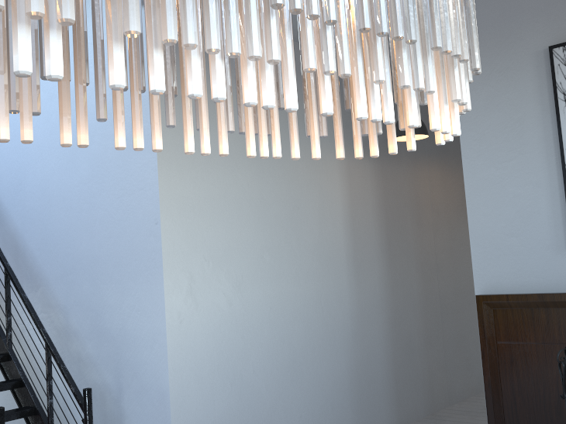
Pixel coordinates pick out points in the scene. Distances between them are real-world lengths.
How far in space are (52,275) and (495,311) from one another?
3.24 metres

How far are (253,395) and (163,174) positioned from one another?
166 centimetres

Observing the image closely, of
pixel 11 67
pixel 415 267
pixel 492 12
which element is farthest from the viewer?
pixel 415 267

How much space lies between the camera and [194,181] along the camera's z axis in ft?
15.2

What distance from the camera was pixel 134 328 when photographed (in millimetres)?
4563

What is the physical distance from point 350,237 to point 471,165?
147cm

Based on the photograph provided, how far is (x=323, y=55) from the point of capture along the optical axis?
628 millimetres

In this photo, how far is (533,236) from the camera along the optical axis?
4.39m

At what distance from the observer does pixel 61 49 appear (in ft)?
1.54

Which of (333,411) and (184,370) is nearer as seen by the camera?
(184,370)

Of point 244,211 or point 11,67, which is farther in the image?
point 244,211

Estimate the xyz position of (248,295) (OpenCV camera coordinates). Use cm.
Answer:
(-24, 59, 489)

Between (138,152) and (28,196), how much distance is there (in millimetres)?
1476

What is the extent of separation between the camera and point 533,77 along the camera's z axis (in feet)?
14.4

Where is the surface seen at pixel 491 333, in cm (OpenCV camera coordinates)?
(138, 80, 453)

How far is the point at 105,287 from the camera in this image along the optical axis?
15.7 feet

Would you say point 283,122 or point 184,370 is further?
point 283,122

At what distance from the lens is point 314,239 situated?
5.49m

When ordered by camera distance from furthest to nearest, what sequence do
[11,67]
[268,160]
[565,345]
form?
[268,160] > [565,345] > [11,67]

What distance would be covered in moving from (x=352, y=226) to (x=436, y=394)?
1987mm

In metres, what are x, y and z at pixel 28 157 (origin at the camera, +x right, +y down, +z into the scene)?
(-2.03, -0.43, 5.53)

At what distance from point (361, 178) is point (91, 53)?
2.50m

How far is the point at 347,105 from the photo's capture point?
996 millimetres
